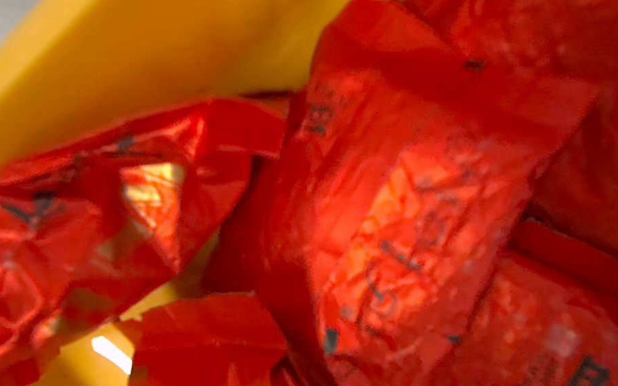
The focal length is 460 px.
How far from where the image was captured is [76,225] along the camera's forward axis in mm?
78

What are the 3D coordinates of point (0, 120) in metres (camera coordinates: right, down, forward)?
(-0.049, -0.011, 0.070)

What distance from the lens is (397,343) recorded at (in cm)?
8.9

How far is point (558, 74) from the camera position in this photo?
3.70 inches

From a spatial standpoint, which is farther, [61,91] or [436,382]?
[436,382]

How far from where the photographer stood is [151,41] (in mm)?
85

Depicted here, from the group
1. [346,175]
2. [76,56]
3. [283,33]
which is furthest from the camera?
[283,33]

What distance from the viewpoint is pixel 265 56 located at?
0.12m

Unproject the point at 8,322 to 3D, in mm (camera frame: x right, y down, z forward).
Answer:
(-54, 22, 76)

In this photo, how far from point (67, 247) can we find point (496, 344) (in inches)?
3.60

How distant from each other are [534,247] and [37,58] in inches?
4.08

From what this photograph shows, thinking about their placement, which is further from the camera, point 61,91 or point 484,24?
point 484,24

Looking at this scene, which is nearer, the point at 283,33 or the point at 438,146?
the point at 438,146

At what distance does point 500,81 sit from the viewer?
0.09 m

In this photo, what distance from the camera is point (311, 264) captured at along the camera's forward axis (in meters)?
0.09

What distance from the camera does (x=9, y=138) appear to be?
0.07m

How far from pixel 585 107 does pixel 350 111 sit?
4.1 cm

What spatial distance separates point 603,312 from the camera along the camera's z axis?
0.334 ft

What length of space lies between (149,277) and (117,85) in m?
0.03

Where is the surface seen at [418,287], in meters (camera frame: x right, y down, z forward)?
(0.021, 0.017, 0.089)

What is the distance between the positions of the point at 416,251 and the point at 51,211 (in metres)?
0.07

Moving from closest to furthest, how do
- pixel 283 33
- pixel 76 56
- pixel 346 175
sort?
pixel 76 56, pixel 346 175, pixel 283 33

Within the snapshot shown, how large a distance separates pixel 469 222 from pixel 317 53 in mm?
47
